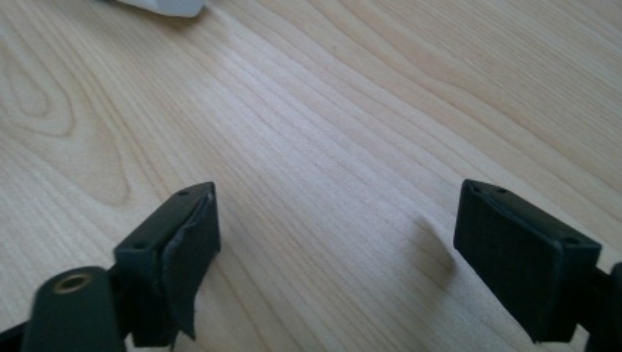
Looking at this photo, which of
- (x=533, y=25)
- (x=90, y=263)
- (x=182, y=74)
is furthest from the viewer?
(x=533, y=25)

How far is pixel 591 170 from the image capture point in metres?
0.12

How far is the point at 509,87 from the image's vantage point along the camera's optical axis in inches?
5.47

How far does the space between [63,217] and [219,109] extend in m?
0.07

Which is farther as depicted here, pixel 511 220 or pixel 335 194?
pixel 335 194

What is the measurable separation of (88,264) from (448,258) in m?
0.12

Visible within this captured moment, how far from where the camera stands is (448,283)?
10.5cm

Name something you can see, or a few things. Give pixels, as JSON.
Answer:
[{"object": "tube", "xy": [165, 5]}]

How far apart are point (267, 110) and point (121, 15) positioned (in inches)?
3.29

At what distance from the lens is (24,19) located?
137mm

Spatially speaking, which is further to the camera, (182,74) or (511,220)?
(182,74)

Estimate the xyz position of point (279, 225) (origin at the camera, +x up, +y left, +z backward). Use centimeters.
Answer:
(-1.7, 1.1, -10.9)

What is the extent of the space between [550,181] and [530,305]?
0.08m

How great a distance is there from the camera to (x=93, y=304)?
5.1cm

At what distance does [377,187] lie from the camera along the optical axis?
0.382ft

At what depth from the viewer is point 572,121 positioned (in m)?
0.13

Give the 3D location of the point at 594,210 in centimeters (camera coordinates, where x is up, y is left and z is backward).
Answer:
(-1.3, -10.6, -11.8)

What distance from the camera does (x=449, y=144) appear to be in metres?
0.13
